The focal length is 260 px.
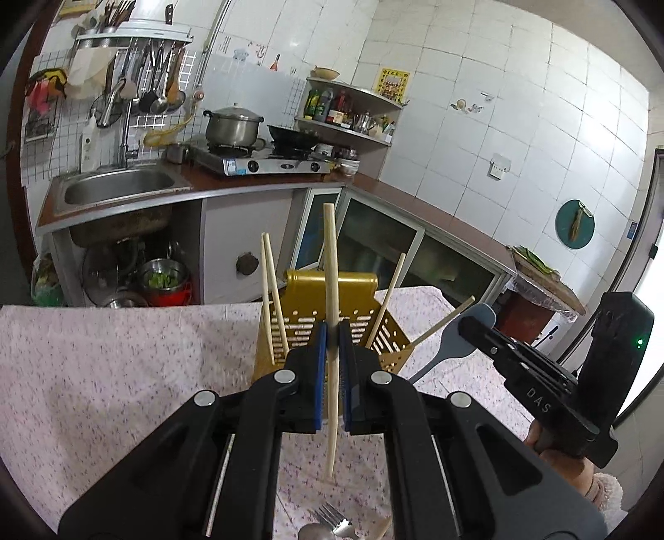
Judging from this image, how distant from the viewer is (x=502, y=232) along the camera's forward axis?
1.52 meters

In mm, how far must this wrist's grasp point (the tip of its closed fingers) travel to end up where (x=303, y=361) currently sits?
43

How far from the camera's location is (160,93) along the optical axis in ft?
2.46

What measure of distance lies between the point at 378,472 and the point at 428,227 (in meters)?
1.23

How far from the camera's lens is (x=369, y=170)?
77.99 inches

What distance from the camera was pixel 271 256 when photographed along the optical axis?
24.1 cm

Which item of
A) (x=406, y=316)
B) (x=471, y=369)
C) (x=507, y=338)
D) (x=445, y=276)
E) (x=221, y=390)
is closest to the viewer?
(x=507, y=338)

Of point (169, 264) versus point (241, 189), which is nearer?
point (241, 189)

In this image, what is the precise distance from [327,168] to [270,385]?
1472mm

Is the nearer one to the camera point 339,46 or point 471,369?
point 471,369

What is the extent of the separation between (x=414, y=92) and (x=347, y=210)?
111.5 cm

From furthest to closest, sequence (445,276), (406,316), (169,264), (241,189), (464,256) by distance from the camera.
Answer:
(445,276), (464,256), (169,264), (241,189), (406,316)

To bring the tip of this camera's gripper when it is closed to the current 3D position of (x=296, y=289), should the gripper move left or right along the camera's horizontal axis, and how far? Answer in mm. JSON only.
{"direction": "left", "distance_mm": 34}

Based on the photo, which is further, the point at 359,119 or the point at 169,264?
the point at 359,119

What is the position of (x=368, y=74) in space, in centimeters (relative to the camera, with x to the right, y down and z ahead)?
(30.7, -158.9, 170.9)

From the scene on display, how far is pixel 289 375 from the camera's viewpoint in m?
0.08

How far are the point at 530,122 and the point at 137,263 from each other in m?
2.45

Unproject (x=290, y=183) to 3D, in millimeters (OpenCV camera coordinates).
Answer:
(-187, -370, 1121)

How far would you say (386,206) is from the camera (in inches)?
54.69

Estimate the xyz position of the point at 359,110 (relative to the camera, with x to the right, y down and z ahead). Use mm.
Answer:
(211, -1182, 1715)

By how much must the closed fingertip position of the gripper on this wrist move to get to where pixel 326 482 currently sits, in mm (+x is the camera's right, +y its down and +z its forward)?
(-5, 205, 76)

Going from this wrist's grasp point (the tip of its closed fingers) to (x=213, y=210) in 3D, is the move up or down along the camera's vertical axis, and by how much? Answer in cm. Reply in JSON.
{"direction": "up", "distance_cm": 24.6}

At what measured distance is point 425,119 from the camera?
1.59 metres

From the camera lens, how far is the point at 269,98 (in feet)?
4.47

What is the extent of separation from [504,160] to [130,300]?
2309 mm

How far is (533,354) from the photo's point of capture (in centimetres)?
16.3

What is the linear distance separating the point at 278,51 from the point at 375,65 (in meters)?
0.91
